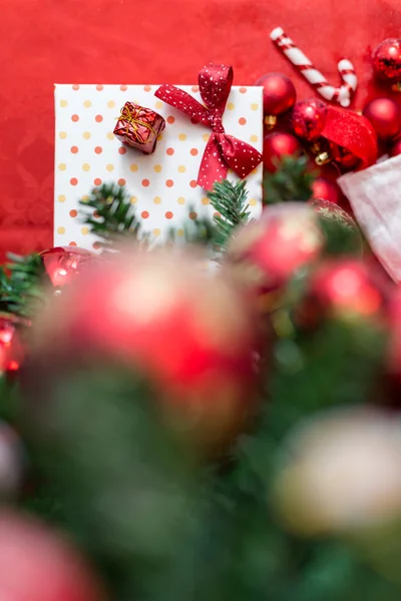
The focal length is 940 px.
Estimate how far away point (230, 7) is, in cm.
75.2
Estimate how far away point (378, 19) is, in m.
0.757
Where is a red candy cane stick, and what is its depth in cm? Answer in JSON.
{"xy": [314, 72], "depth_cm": 74.9}
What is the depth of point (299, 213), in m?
0.372
